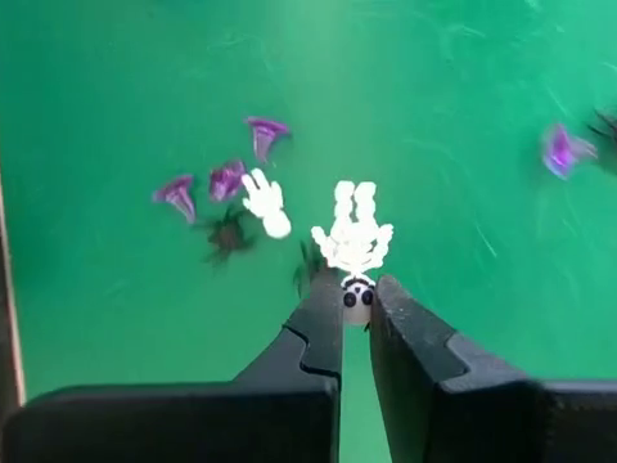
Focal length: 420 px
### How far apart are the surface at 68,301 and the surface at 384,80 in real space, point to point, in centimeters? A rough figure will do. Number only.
21

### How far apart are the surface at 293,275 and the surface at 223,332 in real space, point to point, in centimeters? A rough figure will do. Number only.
5

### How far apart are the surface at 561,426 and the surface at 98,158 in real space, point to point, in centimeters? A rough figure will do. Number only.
25

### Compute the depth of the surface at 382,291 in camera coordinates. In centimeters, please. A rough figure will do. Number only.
9

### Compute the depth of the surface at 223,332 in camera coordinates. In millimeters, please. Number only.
215

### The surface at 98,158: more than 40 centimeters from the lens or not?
no

